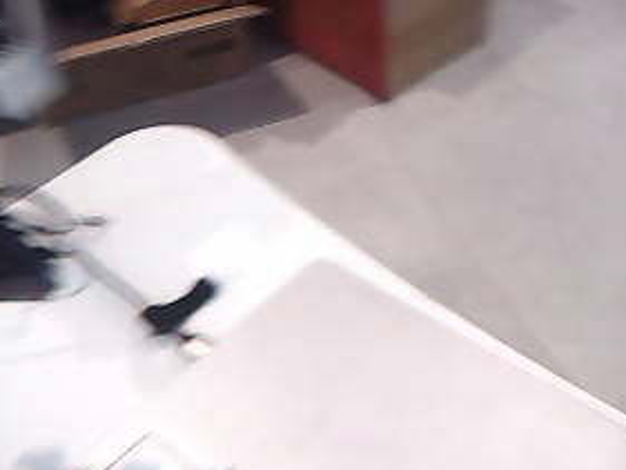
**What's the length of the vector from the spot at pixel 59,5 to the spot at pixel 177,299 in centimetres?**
My estimate is 137.2 cm.

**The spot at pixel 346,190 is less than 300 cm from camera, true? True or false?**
True.

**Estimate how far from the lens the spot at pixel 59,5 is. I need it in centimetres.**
Depth: 182.4 cm.

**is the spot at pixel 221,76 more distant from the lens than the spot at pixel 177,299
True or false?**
True.

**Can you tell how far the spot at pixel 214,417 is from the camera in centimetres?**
Approximately 50.2 cm.

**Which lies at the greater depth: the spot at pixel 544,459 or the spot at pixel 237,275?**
Probably the spot at pixel 237,275.

